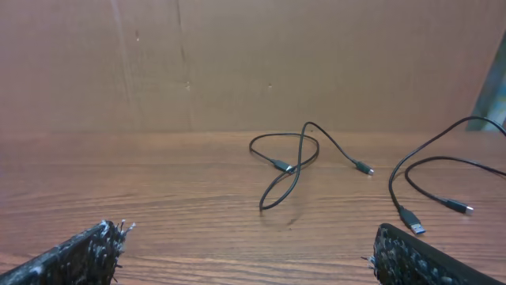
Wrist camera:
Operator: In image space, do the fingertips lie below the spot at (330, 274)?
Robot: No.
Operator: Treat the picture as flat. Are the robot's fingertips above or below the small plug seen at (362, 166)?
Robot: Below.
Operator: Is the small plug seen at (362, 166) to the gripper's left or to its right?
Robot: Right.
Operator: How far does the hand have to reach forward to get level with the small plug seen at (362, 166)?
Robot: 13.0 in.
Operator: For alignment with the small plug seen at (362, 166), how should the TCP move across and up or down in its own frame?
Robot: Right: 7.8 in, down: 6.4 in.
